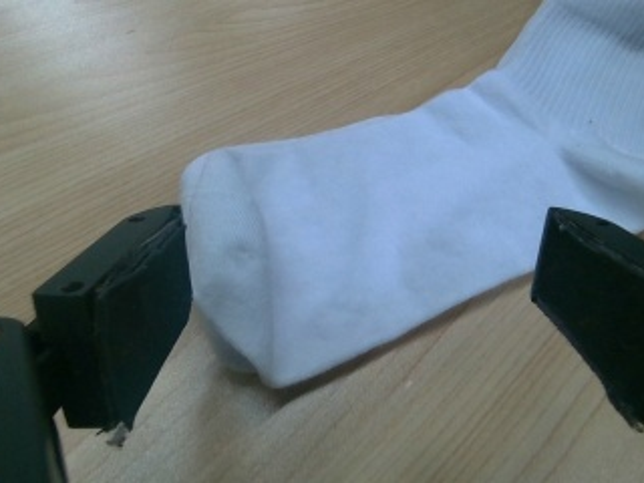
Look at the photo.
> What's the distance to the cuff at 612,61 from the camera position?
Around 21.1 cm.
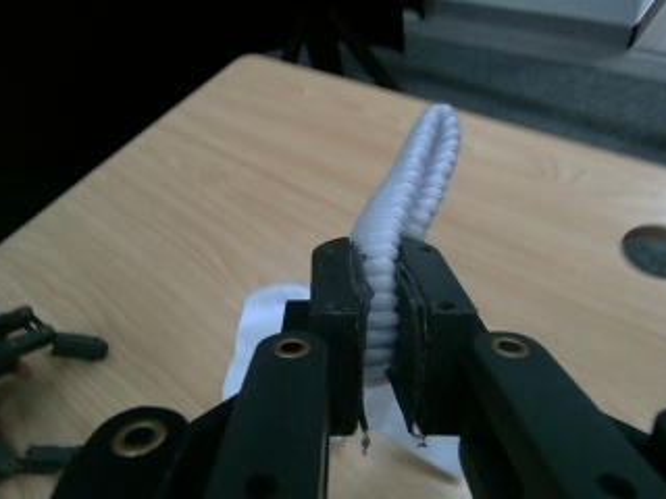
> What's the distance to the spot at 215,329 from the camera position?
Around 37.9 cm.
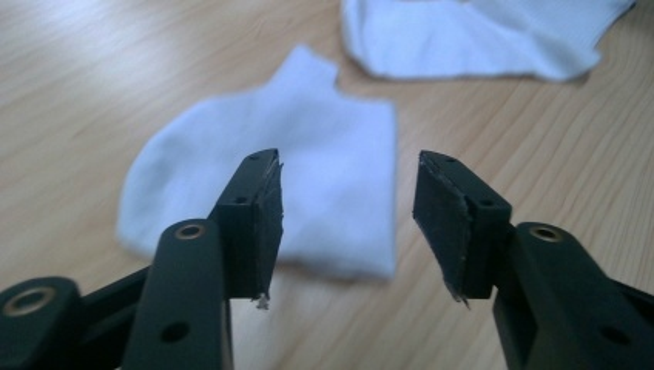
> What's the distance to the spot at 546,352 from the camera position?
Around 5.5 cm.
